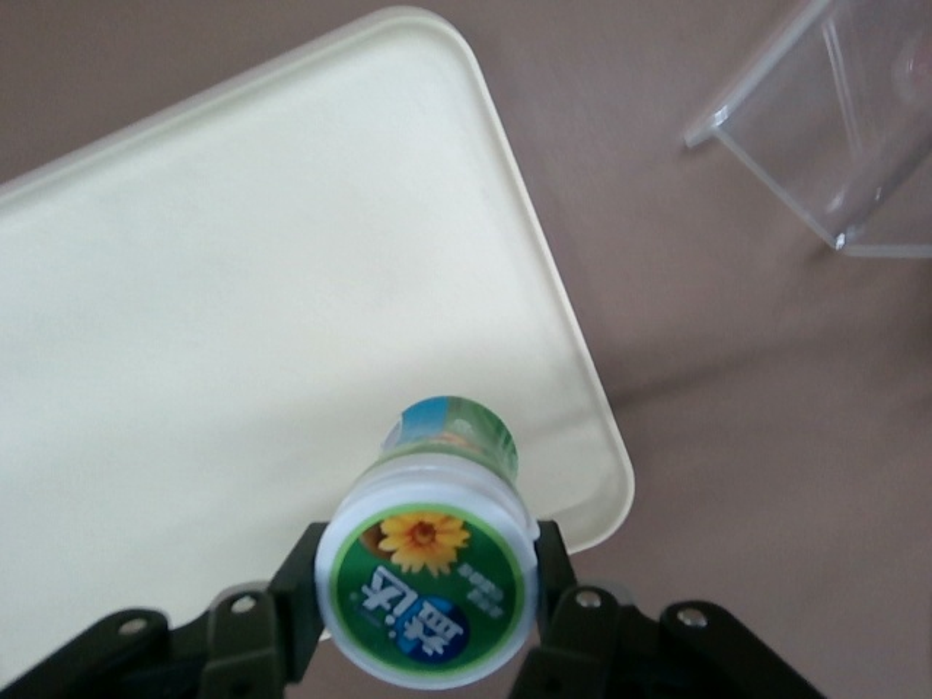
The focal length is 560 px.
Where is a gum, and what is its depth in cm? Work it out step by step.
Pixel: (427, 580)
Edge pixels: (320, 547), (537, 540)
Size in pixels = sqrt((537 - 320)^2 + (547 - 540)^2) = 217 px
Actual size ≈ 5.1 cm
Depth = focal length * actual size / size in pixels = 560 * 5.1 / 217 = 13.2 cm
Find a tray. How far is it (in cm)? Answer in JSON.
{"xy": [220, 335], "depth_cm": 27.7}
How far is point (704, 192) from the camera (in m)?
0.259
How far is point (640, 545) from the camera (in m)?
0.285
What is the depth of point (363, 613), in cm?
13.3
